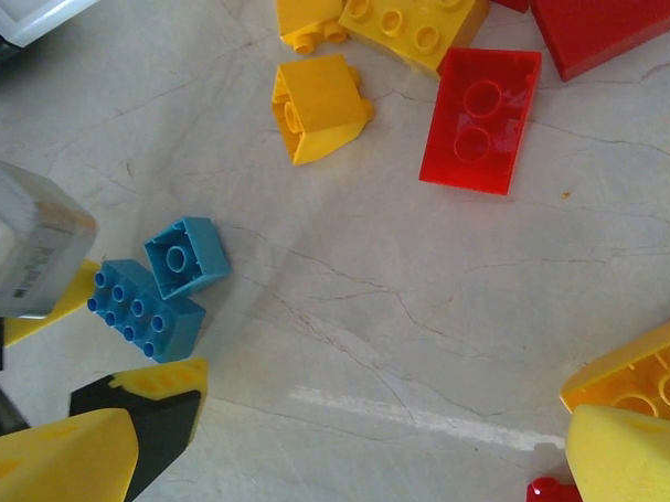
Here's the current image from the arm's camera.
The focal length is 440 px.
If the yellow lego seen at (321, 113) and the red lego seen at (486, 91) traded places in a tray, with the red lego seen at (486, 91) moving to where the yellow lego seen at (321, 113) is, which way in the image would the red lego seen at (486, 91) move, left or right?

Left.

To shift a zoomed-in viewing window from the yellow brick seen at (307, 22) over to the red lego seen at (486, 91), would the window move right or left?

Right.

